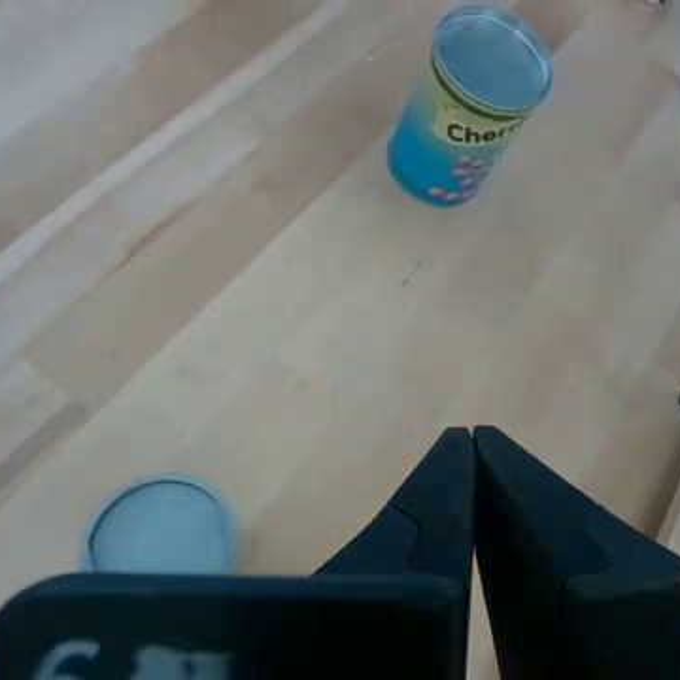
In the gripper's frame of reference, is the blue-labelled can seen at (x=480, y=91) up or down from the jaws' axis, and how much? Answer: 7.1 centimeters up
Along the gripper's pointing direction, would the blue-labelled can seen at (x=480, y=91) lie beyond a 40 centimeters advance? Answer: nope
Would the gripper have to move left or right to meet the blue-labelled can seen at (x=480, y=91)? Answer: right
